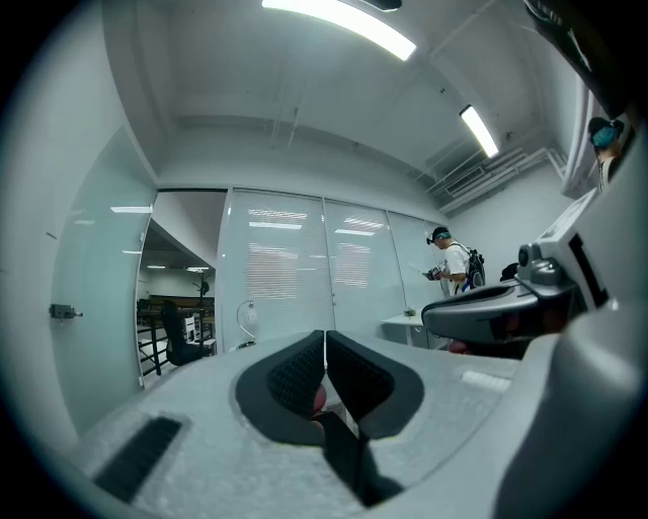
is the camera less than 1 m away from the surface at (340, 238)
1: No
2: Yes

1

how far away is the surface at (410, 213) from the camera in this shot
1: 4.0 m
2: 2.4 m

2

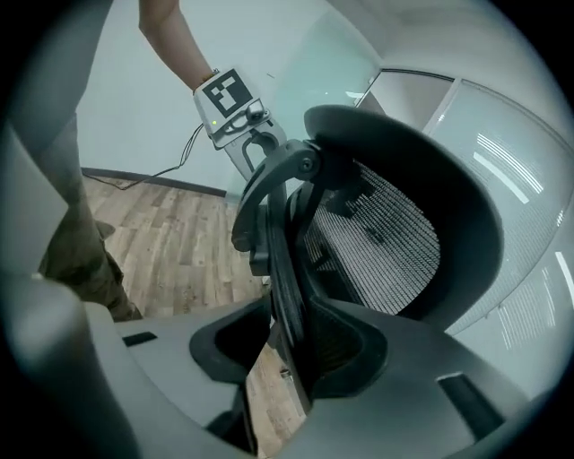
is the camera less than 0.54 m away from the surface at (207, 160)
1: Yes
2: No

2

how far away is the surface at (161, 218) from the camera in this shot
1: 1.0 m
2: 0.4 m

1

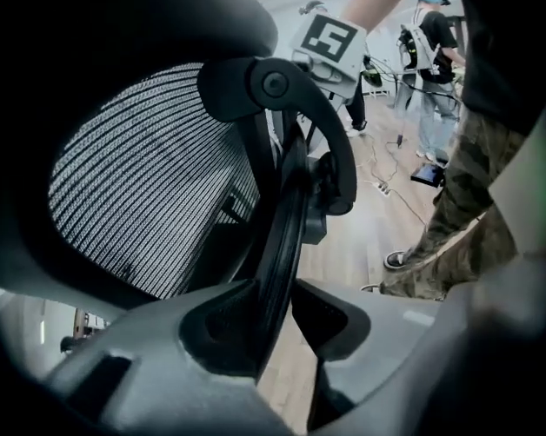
is the camera less than 2 m away from the surface at (385, 164)
1: No
2: Yes

2

how far away is the surface at (378, 146) from the camera in this shot
1: 0.5 m
2: 5.8 m
3: 2.6 m
4: 1.2 m

4

